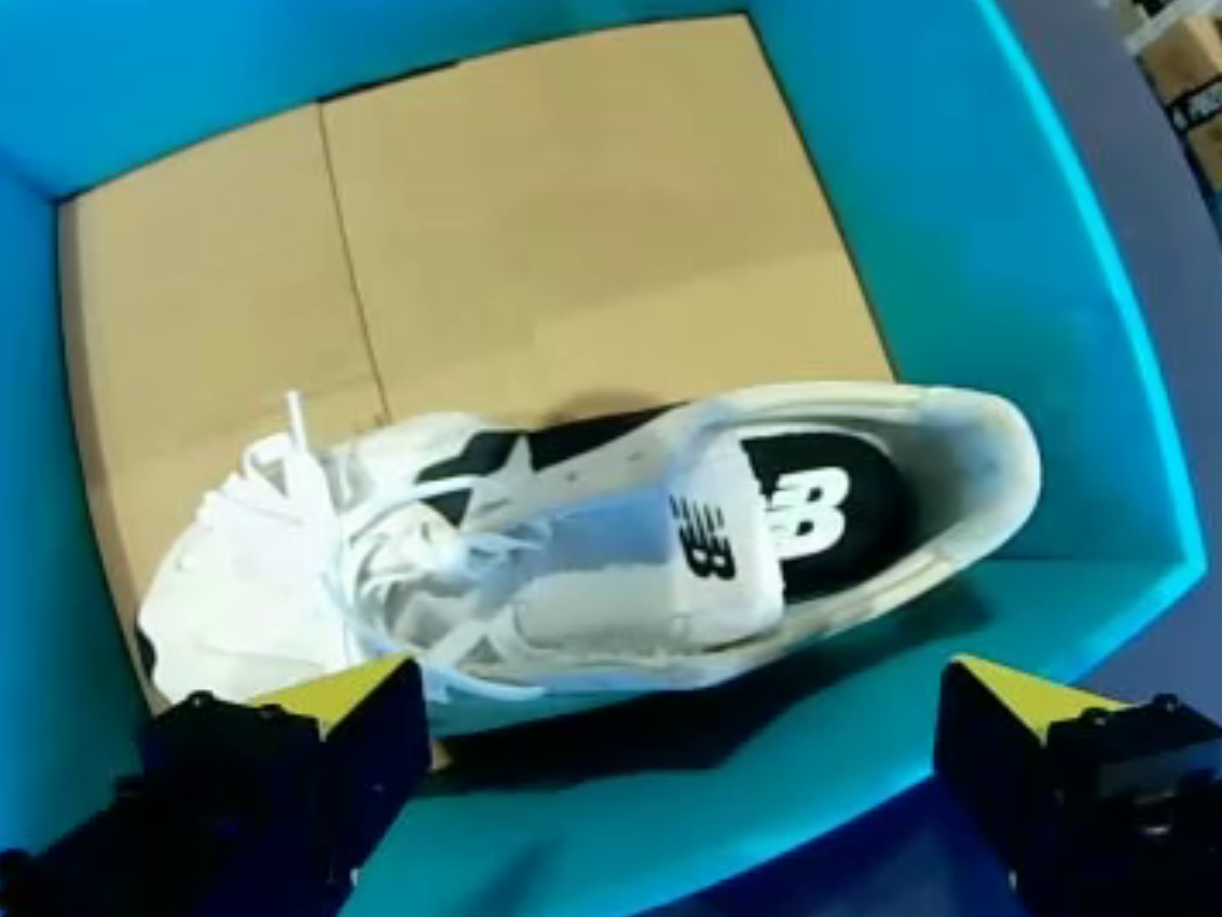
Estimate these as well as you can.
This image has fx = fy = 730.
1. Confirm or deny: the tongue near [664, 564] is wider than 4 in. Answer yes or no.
No
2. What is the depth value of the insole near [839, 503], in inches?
From the viewpoint of this photo, the insole near [839, 503] is 9.9 in away.
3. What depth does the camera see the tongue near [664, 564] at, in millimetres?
From the viewpoint of this photo, the tongue near [664, 564] is 179 mm away.
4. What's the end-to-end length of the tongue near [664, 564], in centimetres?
The longest side of the tongue near [664, 564] is approximately 6.7 cm.
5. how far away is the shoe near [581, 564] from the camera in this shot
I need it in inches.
Measured from the camera, the shoe near [581, 564] is 7.1 in away.
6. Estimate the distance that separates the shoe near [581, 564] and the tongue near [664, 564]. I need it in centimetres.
Measured in 3D, the distance from the shoe near [581, 564] to the tongue near [664, 564] is 2.1 cm.
